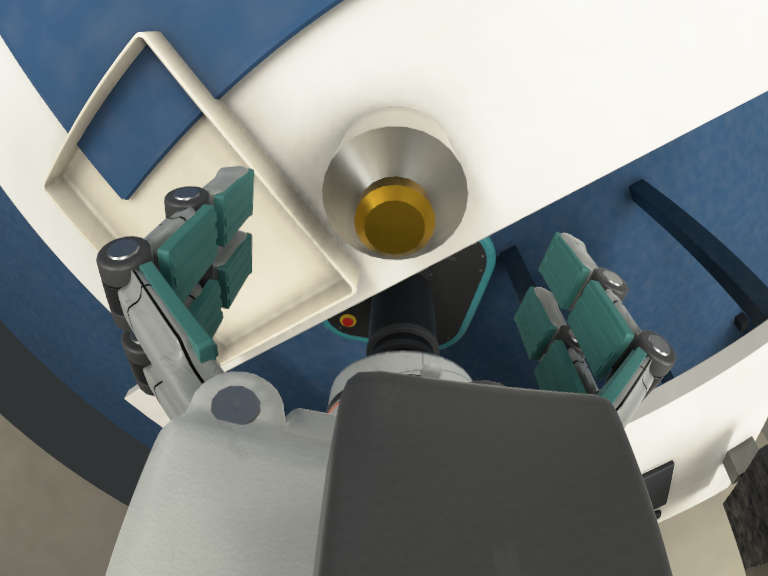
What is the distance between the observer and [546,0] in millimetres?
198

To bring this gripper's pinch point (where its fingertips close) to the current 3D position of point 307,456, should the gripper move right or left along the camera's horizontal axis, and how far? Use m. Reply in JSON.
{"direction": "left", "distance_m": 0.016}

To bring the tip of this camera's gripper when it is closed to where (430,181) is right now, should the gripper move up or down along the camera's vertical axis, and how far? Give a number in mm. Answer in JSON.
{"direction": "up", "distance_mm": 42}

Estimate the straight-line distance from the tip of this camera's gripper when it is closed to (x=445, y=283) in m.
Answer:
0.877

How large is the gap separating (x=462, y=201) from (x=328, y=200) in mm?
80

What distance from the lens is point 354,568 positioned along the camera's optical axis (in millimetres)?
19

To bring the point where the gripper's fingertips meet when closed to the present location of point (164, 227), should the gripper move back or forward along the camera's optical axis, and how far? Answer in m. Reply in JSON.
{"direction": "back", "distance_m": 0.060}

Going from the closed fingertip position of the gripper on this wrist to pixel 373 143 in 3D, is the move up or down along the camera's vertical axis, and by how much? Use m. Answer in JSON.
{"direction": "up", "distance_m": 0.063}

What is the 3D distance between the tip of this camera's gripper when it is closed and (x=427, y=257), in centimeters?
18.8

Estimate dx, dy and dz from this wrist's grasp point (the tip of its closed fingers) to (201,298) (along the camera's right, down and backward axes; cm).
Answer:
(-6.4, 1.9, 3.9)

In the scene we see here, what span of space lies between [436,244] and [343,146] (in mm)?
83

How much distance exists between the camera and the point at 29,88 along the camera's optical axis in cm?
21.9

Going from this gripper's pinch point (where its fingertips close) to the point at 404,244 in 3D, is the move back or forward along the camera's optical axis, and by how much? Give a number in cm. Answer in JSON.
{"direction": "forward", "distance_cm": 4.3}

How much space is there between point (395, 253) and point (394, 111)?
10.9 centimetres

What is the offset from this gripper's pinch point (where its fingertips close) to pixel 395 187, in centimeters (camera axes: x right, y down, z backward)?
(0.0, -3.4, -3.0)

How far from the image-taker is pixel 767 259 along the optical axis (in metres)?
1.107

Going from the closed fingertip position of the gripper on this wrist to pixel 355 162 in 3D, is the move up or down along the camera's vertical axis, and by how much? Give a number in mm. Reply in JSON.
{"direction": "up", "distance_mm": 53}

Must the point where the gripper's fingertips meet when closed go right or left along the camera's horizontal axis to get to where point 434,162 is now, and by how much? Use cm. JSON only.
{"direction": "right", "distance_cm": 2.1}

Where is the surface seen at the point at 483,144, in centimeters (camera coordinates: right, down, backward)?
(7.8, -11.2, -27.0)

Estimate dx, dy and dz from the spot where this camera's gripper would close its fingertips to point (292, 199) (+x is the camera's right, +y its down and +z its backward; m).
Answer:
(-0.078, -0.054, -0.134)
